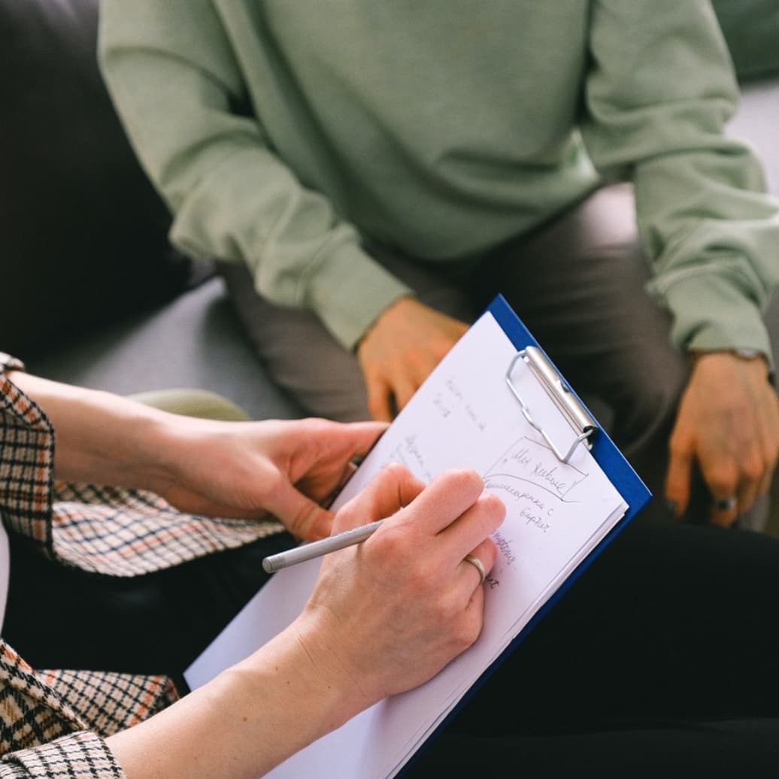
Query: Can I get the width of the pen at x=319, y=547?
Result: 1.0 centimeters
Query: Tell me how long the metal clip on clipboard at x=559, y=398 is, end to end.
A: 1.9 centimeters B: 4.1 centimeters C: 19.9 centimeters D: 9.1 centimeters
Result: D
